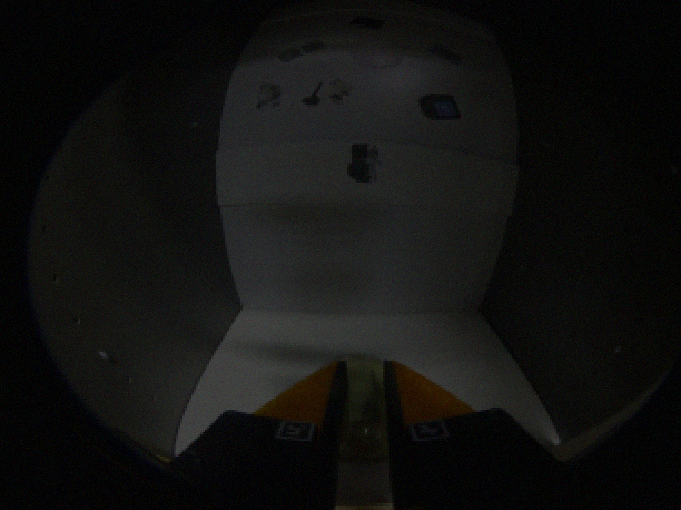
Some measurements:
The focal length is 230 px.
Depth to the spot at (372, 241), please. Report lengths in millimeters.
258
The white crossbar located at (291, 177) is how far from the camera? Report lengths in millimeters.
232
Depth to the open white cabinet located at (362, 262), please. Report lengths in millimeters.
268
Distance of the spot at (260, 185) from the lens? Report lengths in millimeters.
237
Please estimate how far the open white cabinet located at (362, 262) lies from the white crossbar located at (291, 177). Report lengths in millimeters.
136
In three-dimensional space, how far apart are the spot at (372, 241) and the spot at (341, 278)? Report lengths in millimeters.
64
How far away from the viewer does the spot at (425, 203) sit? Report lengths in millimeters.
237
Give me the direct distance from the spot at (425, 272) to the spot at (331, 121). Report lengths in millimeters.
230
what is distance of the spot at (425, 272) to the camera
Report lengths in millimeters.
271
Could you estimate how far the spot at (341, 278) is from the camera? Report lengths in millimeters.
278
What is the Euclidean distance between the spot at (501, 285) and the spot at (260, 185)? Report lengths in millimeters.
320
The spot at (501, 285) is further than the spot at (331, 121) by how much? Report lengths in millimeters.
33
